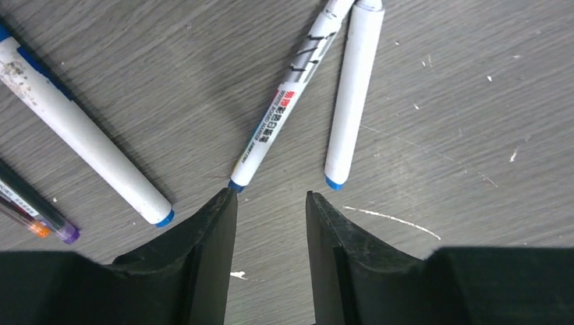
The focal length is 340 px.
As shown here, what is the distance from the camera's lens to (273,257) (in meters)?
0.234

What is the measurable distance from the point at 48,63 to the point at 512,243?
0.297m

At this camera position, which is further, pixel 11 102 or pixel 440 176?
pixel 440 176

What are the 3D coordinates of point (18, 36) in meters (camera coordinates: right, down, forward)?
(-0.110, -0.052, 0.131)

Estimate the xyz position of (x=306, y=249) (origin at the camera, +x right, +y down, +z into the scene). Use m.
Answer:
(0.013, 0.059, 0.230)

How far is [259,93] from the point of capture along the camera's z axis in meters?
0.155

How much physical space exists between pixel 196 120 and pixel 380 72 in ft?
0.291

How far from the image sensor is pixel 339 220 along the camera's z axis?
0.106 meters

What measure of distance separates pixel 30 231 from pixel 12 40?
13.0 centimetres

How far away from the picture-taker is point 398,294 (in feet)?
0.154

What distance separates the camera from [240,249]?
0.744 feet

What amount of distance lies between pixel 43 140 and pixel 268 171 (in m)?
0.115

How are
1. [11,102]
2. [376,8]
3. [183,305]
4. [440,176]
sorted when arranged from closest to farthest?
[183,305]
[376,8]
[11,102]
[440,176]

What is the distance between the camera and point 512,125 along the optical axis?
0.581ft

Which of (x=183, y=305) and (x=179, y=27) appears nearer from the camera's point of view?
(x=183, y=305)

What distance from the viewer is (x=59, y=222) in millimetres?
192

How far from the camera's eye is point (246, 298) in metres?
0.265

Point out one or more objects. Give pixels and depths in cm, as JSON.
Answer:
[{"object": "pens", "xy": [283, 102], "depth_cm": 14.8}]
